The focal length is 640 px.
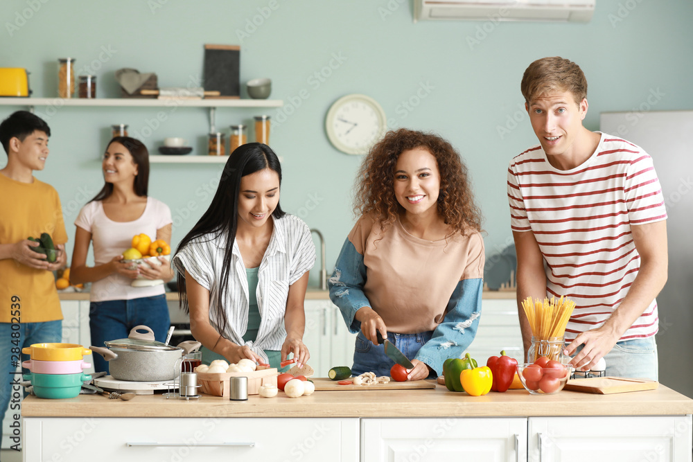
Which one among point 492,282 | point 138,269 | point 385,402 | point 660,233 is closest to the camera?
point 385,402

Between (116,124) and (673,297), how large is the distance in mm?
3509

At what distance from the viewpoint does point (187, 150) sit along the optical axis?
3945 millimetres

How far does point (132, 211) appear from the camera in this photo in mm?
2846

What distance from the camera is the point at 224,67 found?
13.2ft

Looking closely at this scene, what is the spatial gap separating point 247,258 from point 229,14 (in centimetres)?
271

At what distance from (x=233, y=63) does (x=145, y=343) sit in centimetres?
289

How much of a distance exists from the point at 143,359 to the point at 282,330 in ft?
1.62

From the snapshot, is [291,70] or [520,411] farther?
[291,70]

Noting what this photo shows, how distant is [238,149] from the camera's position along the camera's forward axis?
1.81 meters

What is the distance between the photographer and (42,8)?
13.1 feet

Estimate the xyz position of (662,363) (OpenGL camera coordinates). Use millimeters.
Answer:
(1808, -756, -3633)

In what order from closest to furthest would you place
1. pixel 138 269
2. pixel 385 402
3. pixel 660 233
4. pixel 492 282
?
pixel 385 402
pixel 660 233
pixel 138 269
pixel 492 282

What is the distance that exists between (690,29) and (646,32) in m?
0.28

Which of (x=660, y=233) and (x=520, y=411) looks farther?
(x=660, y=233)

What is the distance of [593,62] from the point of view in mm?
4172

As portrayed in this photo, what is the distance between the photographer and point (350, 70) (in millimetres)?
4137

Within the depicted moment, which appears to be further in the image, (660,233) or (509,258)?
(509,258)

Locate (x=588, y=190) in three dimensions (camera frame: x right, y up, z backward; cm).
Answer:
(66, 11, -174)

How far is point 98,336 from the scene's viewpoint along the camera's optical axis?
2686mm

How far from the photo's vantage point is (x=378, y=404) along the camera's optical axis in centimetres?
139

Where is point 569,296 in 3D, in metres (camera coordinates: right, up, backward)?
(0.63, -0.18, -1.80)

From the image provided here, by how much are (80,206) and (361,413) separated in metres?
3.22
